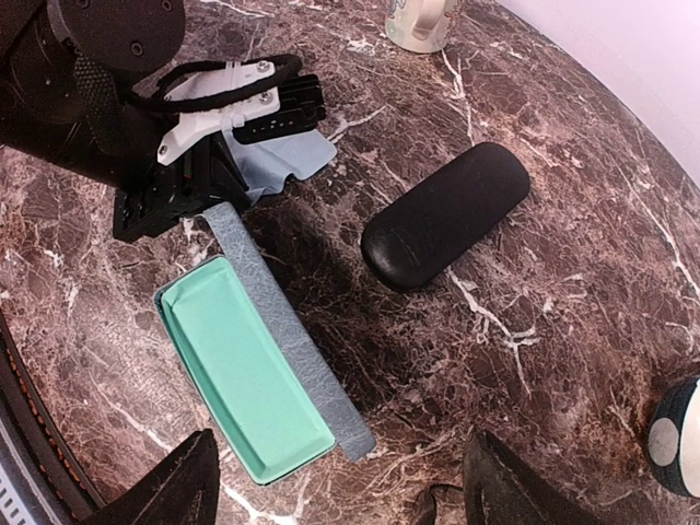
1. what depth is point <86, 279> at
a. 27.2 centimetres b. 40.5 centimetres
a. 27.2 centimetres
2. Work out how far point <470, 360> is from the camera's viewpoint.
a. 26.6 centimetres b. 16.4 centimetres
a. 26.6 centimetres
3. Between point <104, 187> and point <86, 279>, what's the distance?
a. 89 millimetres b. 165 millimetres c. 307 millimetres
a. 89 millimetres
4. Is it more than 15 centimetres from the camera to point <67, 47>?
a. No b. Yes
a. No
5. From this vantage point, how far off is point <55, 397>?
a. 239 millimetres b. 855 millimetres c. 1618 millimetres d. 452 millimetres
a. 239 millimetres
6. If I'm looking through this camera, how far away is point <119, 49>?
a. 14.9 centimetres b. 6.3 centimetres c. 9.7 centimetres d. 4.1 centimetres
c. 9.7 centimetres
